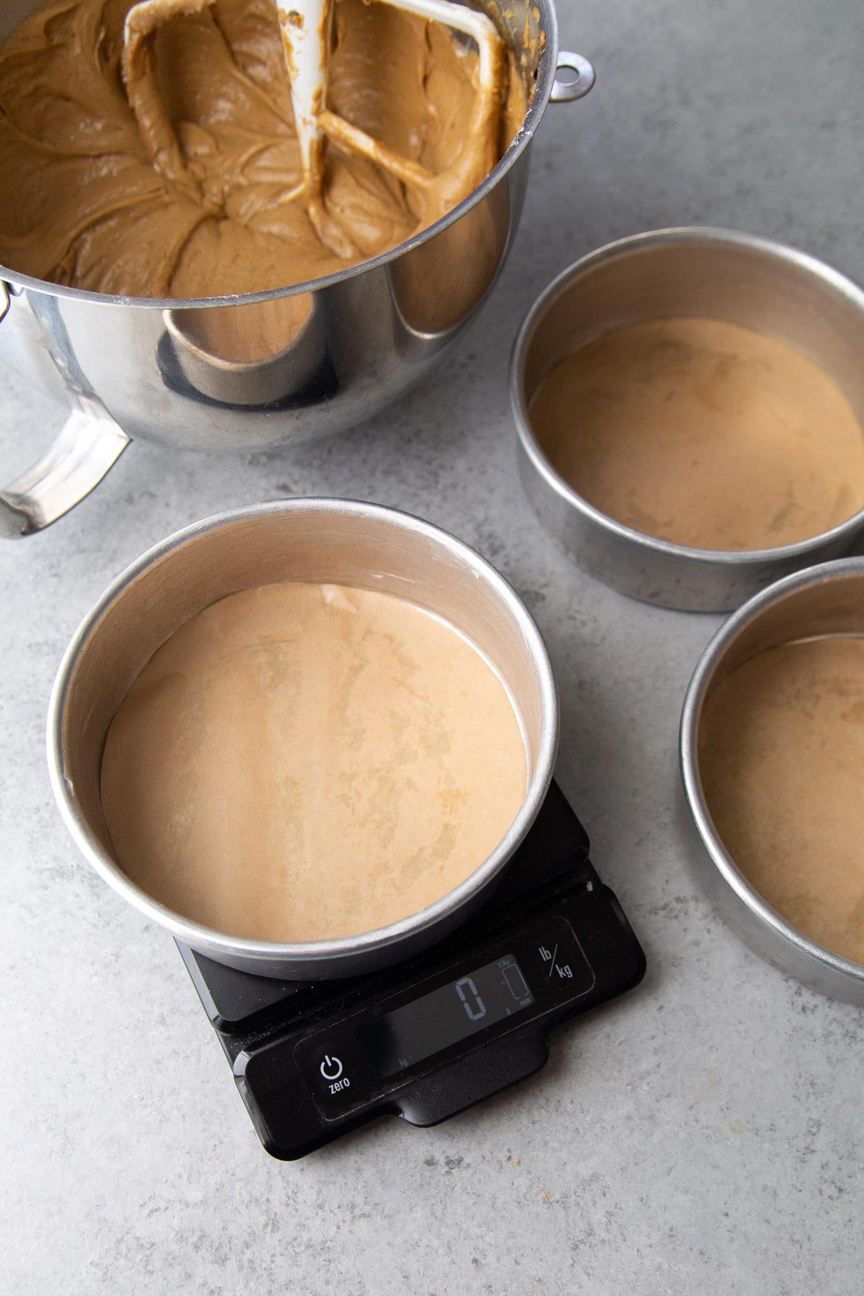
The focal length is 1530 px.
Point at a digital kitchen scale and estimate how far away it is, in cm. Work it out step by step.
Position in the image: (428, 1004)
Edge pixels: (241, 1094), (622, 911)
Size in the image = sqrt((622 - 241)^2 + (1094 - 911)^2) = 423 px
Actual size ≈ 16.9 cm
Depth = focal length * actual size / size in the image = 1530 * 16.9 / 423 = 61.1 cm
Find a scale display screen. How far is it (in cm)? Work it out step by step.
Position in the image: (446, 1017)
Edge pixels: (368, 1055), (523, 976)
Size in the image = sqrt((523 - 368)^2 + (1055 - 976)^2) = 174 px
Actual size ≈ 7.0 cm
Depth = focal length * actual size / size in the image = 1530 * 7.0 / 174 = 61.6 cm
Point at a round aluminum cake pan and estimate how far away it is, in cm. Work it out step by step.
Position in the image: (316, 561)
Edge pixels: (48, 744), (538, 631)
Size in the image = sqrt((538 - 48)^2 + (744 - 631)^2) = 503 px
Actual size ≈ 21.2 cm
Depth = focal length * actual size / size in the image = 1530 * 21.2 / 503 = 64.5 cm
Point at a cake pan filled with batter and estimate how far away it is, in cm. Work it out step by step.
Position in the image: (304, 736)
Edge pixels: (52, 779), (554, 690)
Size in the image = sqrt((554 - 52)^2 + (779 - 690)^2) = 510 px
Actual size ≈ 21.8 cm
Depth = focal length * actual size / size in the image = 1530 * 21.8 / 510 = 65.4 cm
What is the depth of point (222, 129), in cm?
77.4
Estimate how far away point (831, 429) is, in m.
0.758
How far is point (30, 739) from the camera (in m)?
0.689
